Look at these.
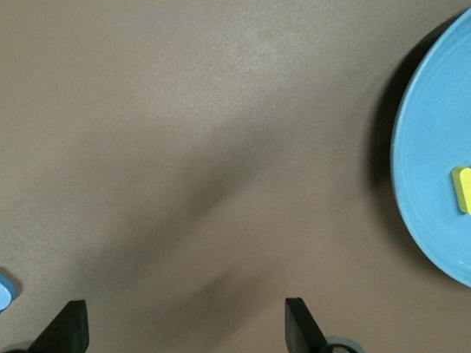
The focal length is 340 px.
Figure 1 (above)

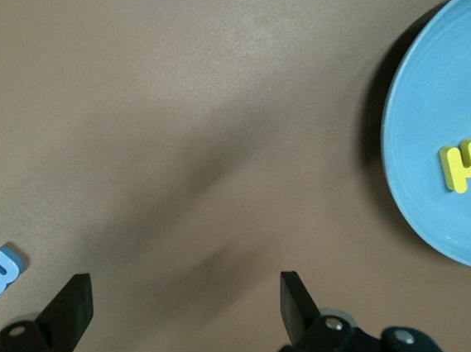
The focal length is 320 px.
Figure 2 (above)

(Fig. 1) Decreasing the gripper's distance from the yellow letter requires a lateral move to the right.
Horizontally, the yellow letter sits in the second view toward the right.
